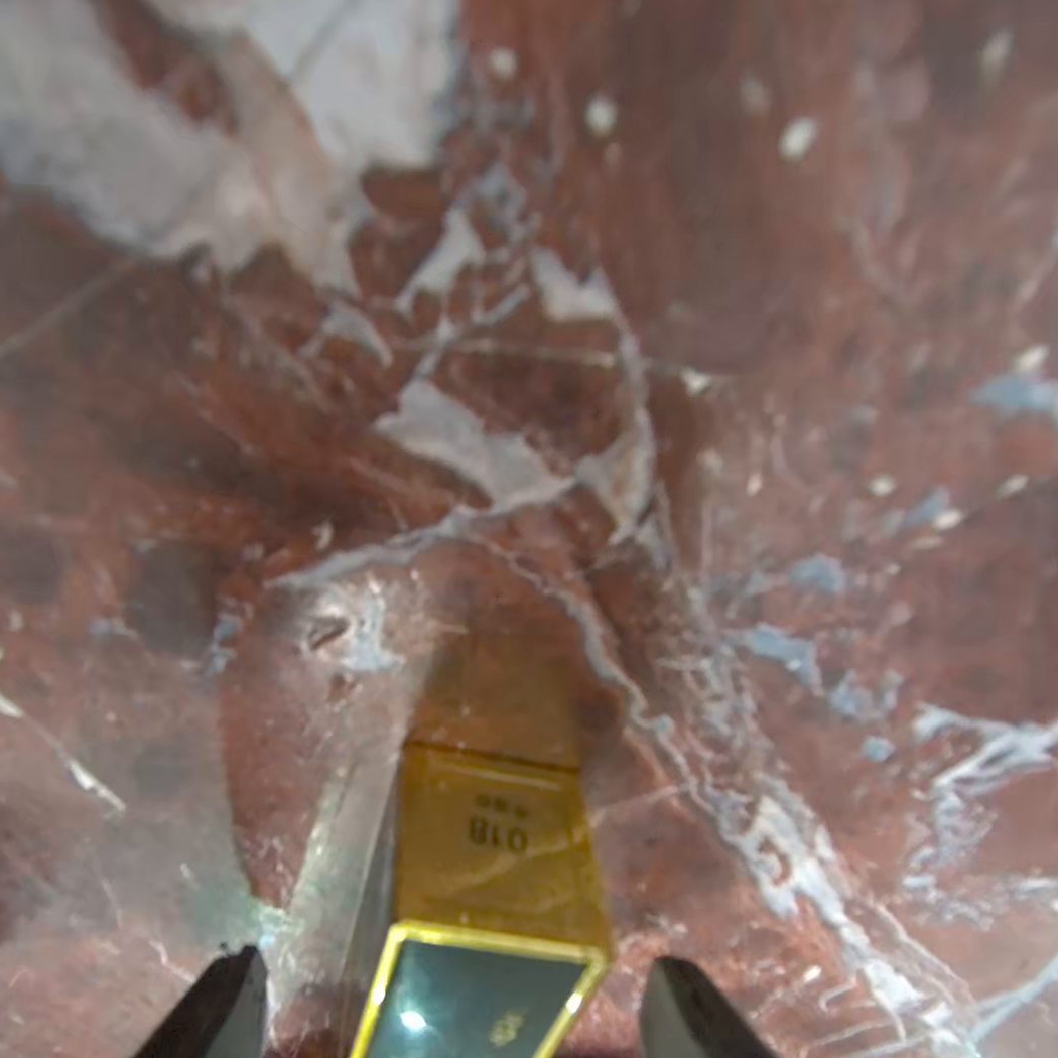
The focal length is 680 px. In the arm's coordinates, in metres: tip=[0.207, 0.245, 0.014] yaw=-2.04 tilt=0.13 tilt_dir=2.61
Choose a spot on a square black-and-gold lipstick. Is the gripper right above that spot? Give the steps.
Square black-and-gold lipstick: pixel (499, 861)
Going straight down, the gripper lands at: (452, 987)
Offset right in the image ~ 0.005 m
Offset up in the image ~ 0.033 m
Image right, in the arm's axes = (cos(yaw), sin(yaw)) = (cos(-2.04), sin(-2.04)) = (-0.452, -0.892)
Image up, in the arm's axes = (-sin(yaw), cos(yaw)) = (0.892, -0.452)
Move = offset right * image right + offset up * image up = 0.005 * (-0.452, -0.892) + 0.033 * (0.892, -0.452) = (0.027, -0.019) m
Target = tip + move = (0.207, 0.245) + (0.027, -0.019) = (0.234, 0.226) m
Distance to move = sqrt(0.027**2 + (-0.019)**2) = 0.033 m
Lined up (within 0.02 m)? 0.033 >= 0.02, so no
